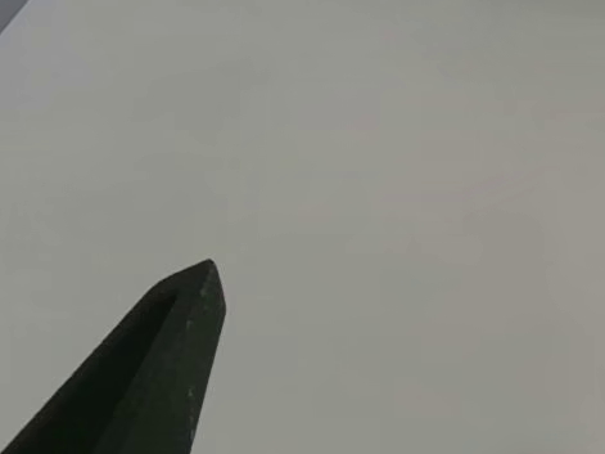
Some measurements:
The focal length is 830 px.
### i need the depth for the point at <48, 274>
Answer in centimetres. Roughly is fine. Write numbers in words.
Twenty-nine centimetres.

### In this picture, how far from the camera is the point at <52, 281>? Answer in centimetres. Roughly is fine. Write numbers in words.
Twenty-nine centimetres.

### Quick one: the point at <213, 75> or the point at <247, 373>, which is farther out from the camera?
The point at <213, 75>.

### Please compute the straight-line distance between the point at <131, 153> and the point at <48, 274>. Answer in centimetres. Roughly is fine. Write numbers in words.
Seven centimetres.

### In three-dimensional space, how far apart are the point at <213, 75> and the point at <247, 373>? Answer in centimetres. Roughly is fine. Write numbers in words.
Eighteen centimetres.

